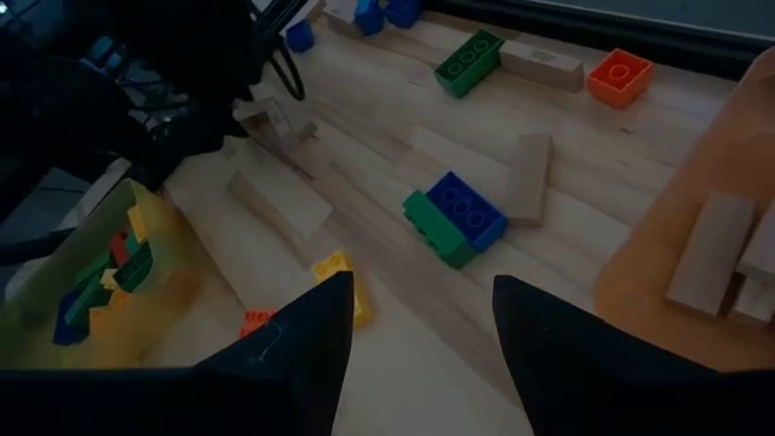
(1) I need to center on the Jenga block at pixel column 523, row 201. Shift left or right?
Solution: Right, I think.
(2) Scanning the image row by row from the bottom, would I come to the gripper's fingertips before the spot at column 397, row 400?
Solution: No.
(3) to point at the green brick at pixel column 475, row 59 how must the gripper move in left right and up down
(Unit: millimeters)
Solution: You'd go 68 millimeters to the right and 67 millimeters up.
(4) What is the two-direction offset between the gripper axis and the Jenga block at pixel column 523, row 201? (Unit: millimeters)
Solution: The alignment correction needed for the Jenga block at pixel column 523, row 201 in gripper coordinates is 89 millimeters to the right and 36 millimeters down.
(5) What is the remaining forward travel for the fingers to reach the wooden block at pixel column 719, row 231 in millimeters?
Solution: Around 116 millimeters to go.
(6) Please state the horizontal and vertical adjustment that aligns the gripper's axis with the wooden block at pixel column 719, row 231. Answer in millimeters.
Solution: The sideways and vertical offset from the gripper's axis to the wooden block at pixel column 719, row 231 is 182 millimeters to the right and 31 millimeters down.
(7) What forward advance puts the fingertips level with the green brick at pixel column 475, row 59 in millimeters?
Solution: Approx. 306 millimeters.
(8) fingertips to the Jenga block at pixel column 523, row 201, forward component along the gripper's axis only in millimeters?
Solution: Still 188 millimeters.
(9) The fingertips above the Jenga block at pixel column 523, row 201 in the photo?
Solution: No.
